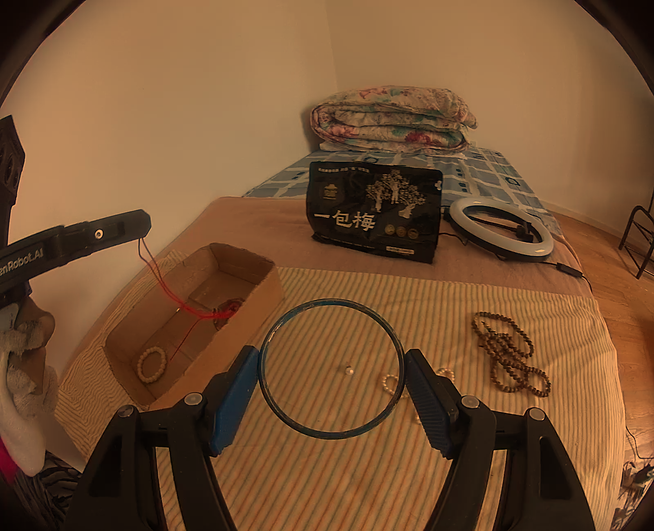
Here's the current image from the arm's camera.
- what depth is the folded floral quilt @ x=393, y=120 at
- 90.0 centimeters.
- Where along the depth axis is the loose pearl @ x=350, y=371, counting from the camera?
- 26.6 centimeters.
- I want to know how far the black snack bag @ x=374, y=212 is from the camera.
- 40.1 centimeters.
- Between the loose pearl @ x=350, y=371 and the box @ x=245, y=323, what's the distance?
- 13.9 centimeters.
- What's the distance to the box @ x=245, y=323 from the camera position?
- 29.8 centimeters.
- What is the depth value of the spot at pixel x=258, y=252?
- 47.3 centimeters.
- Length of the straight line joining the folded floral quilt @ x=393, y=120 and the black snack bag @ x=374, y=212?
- 80.1 centimeters.
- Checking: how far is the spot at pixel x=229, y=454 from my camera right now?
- 20.6 centimeters.
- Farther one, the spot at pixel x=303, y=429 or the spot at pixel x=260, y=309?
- The spot at pixel x=260, y=309.
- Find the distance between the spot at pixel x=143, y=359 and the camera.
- 29.1 centimeters.
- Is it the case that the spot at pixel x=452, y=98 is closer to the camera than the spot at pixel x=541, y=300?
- No.
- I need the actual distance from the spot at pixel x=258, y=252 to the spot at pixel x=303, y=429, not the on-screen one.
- 41.5 centimeters.
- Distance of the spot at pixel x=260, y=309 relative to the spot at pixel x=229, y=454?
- 18.7 centimeters.
